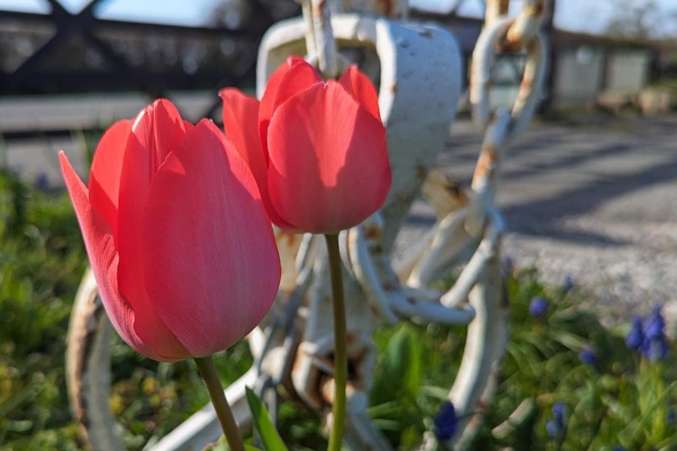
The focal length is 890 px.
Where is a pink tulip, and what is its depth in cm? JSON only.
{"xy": [174, 236], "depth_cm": 22.1}
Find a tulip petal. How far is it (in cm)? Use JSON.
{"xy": [130, 217], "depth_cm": 22.2}
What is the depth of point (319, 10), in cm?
34.1
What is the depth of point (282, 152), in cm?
25.2
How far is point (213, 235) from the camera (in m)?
0.223
